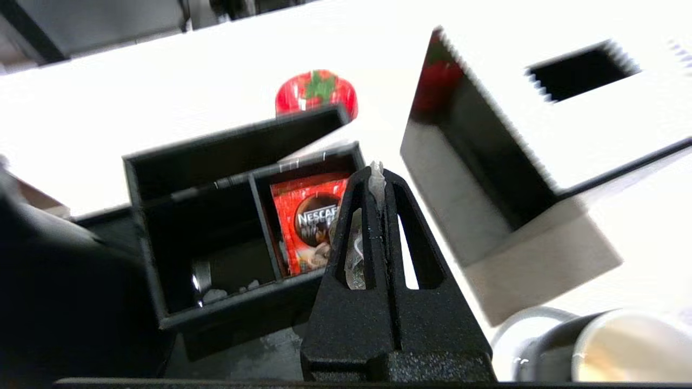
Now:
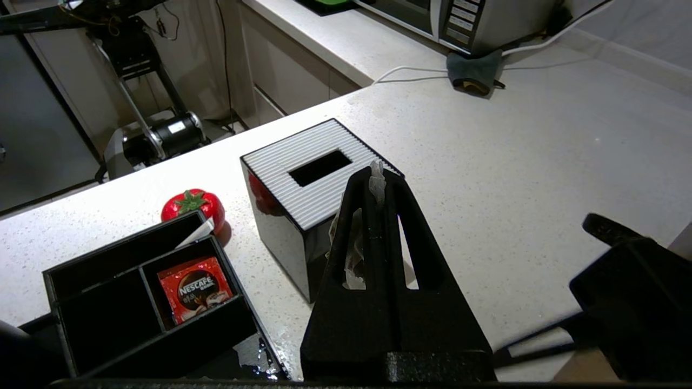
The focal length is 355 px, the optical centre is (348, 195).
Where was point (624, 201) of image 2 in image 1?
out of view
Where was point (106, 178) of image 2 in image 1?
[189, 26]
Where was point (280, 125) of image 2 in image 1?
out of view
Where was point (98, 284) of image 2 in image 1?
[194, 191]
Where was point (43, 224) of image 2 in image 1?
[125, 77]
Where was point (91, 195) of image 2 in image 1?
[181, 47]
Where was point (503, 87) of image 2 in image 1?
out of view
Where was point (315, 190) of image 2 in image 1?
[574, 118]
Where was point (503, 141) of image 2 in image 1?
out of view
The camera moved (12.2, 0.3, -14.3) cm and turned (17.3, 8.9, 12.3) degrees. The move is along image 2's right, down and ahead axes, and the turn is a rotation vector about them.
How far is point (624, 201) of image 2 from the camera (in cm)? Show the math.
Same point in image 1: out of view, so can't triangulate
Depth by eye ≈ 57.9 cm
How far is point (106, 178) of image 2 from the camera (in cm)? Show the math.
Same point in image 1: (189, 26)
Lens distortion: small
With the camera's turn undone = (189, 26) rotated by (-17.3, -8.9, -12.3) degrees = (111, 177)
Disparity in x = 111 - 106 = 5 px, too small to triangulate
Depth by eye ≈ 145.5 cm
